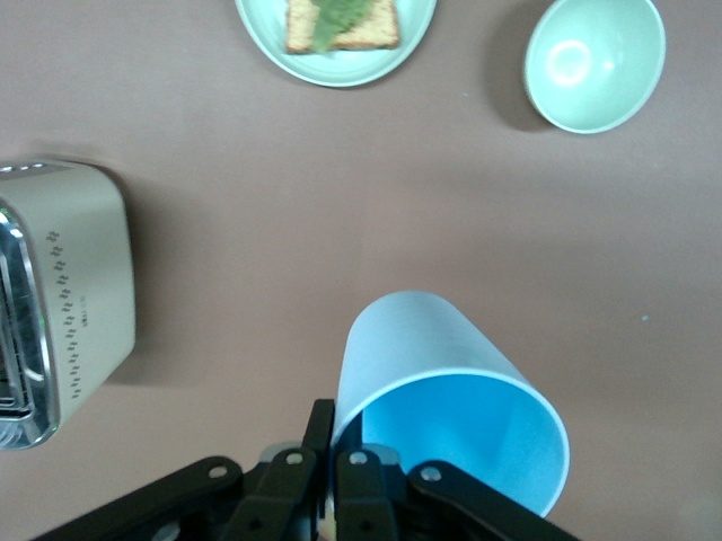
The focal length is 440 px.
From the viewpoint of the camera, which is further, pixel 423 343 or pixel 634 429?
pixel 634 429

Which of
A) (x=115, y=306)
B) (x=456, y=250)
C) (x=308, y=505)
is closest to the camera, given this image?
(x=308, y=505)

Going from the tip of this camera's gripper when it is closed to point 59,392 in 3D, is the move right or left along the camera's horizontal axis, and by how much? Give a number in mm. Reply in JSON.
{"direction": "left", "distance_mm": 269}

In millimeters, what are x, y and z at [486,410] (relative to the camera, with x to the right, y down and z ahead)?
(50, 55, 178)

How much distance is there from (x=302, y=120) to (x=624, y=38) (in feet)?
1.129

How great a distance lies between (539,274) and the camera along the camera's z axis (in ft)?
1.817

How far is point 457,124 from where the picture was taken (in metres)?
0.490

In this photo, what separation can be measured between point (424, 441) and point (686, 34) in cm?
53.9

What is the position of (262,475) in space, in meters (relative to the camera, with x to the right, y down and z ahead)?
(-0.027, 0.053, 0.116)

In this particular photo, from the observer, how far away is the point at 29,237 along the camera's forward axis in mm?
347

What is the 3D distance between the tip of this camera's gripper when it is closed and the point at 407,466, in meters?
0.039

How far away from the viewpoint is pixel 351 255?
21.11 inches

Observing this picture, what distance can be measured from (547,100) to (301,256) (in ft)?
1.068

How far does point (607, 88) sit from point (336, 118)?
0.292 meters

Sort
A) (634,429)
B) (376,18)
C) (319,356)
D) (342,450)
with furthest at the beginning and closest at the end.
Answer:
(634,429), (319,356), (376,18), (342,450)

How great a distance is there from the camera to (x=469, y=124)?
19.32 inches

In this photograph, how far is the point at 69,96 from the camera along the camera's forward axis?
0.466m

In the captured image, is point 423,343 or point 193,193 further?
point 193,193

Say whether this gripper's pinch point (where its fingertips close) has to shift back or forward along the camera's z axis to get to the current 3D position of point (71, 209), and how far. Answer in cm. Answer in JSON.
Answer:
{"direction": "forward", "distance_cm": 23.7}

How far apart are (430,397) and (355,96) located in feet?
1.222

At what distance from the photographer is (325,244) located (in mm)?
531

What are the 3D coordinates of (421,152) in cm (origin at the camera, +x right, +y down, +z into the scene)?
(6.5, -14.0, 49.9)

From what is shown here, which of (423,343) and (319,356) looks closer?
(423,343)

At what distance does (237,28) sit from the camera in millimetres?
451

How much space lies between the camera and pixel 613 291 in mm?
565

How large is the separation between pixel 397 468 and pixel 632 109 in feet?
1.552

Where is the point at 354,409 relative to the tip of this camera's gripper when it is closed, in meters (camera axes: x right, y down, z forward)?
(0.007, -0.022, -0.035)
